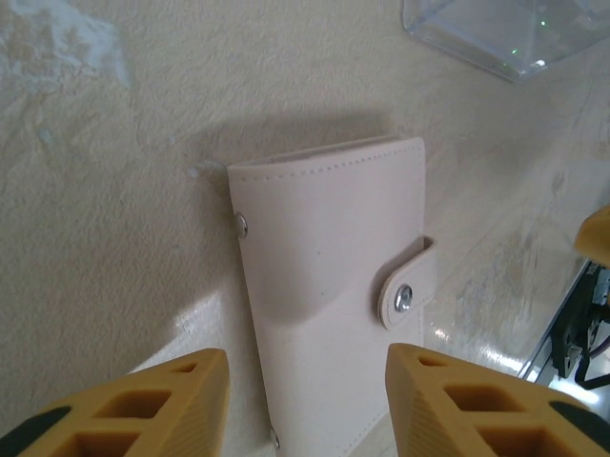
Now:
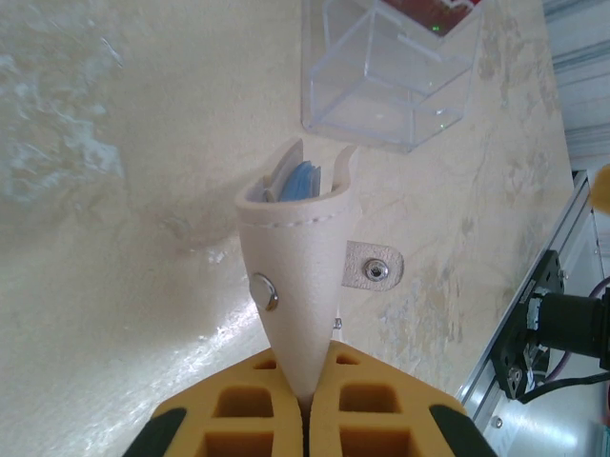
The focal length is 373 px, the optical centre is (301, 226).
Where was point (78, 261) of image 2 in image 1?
[52, 234]
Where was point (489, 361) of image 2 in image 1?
[548, 338]
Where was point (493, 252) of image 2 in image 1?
[574, 215]
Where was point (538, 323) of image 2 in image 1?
[606, 298]
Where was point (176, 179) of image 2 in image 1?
[218, 95]
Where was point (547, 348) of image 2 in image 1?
[606, 323]
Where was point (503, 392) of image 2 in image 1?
[556, 370]
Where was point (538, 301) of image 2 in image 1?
[609, 273]
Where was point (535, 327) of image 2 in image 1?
[602, 303]
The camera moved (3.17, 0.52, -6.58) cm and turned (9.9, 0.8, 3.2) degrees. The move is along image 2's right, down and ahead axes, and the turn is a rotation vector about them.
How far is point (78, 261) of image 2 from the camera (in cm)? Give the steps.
Match in image 1: (52, 234)
Lens distortion: small
Corrected for the turn = (52, 234) rotated by (-9.9, -0.8, -3.2) degrees = (41, 314)
Shift in y = 314 − 261 = 53 px
Pixels from centre = 314 − 226 = 88 px
Depth = (focal length × move down − pixels from centre × move ahead) / shift = (373 × 0.52 − 88 × (-6.58)) / 53 = (193.96 − (-579.04)) / 53 = 773 / 53 = 14.6 cm
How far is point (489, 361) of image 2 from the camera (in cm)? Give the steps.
Match in image 1: (548, 338)
Lens distortion: small
Corrected for the turn = (548, 338) rotated by (-9.9, -0.8, -3.2) degrees = (565, 396)
Shift in x = 565 − 489 = 76 px
Pixels from centre = 565 − 301 = 264 px
Depth = (focal length × move right − pixels from centre × move ahead) / shift = (373 × 3.17 − 264 × (-6.58)) / 76 = (1182.41 − (-1737.12)) / 76 = 2919.53 / 76 = 38.4 cm
